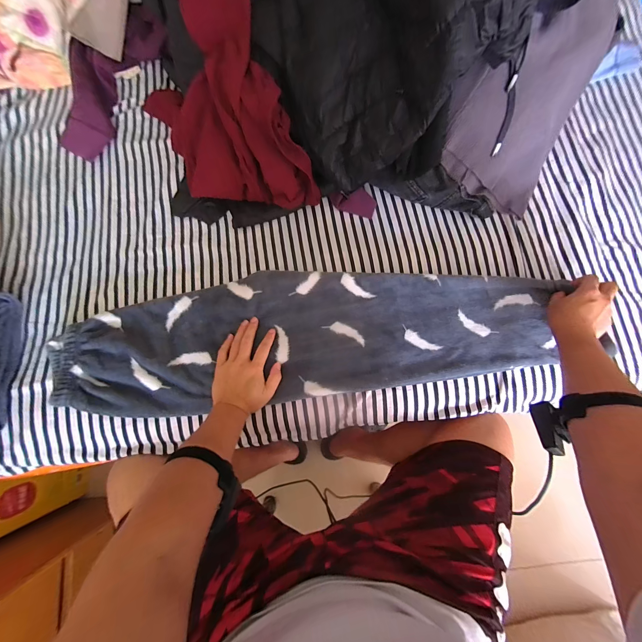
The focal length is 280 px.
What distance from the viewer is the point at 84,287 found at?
0.564 metres

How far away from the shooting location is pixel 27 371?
1.660 ft

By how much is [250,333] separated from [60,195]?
1.828 ft

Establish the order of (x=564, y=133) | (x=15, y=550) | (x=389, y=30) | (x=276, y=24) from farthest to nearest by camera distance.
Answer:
(x=15, y=550) → (x=564, y=133) → (x=276, y=24) → (x=389, y=30)

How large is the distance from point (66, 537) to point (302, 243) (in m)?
1.062

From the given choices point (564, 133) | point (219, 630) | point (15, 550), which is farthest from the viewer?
point (15, 550)

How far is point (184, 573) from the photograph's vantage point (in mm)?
250

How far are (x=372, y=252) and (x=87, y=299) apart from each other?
587 millimetres

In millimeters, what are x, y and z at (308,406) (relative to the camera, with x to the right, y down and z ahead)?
(-24, 161, 515)

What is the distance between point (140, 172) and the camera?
2.086 feet

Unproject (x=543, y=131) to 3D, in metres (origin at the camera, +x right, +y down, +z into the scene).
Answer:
(0.424, -0.362, 0.525)

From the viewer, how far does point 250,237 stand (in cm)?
59.4

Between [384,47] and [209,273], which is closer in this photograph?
[384,47]

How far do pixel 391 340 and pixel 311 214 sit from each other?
0.321 m

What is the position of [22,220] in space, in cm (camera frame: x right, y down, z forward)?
(-65.5, -22.1, 60.5)

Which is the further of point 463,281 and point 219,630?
point 463,281

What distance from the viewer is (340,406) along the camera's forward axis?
20.31 inches

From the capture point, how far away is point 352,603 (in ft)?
1.071

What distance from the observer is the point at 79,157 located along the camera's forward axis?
2.104 feet

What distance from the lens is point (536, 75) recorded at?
1.473ft

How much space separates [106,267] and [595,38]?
1009mm

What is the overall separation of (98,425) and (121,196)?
48.9cm

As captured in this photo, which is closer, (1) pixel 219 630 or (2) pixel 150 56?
(1) pixel 219 630
